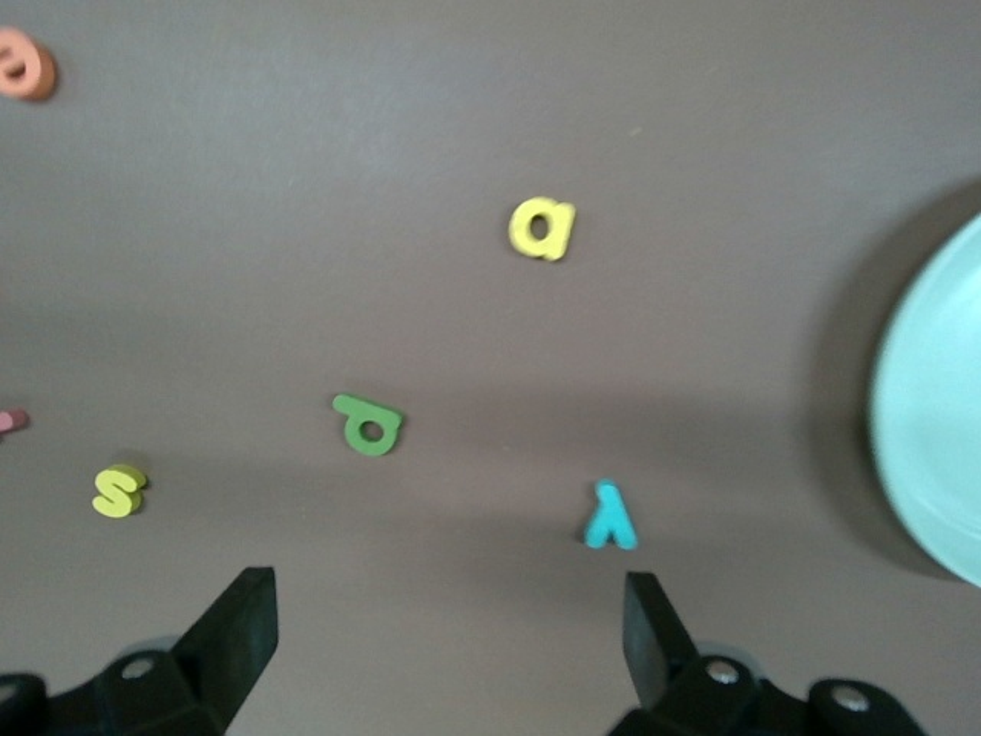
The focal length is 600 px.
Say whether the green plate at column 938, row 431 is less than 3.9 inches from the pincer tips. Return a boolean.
false
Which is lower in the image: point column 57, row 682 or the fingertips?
point column 57, row 682
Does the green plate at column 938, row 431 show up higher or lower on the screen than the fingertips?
higher
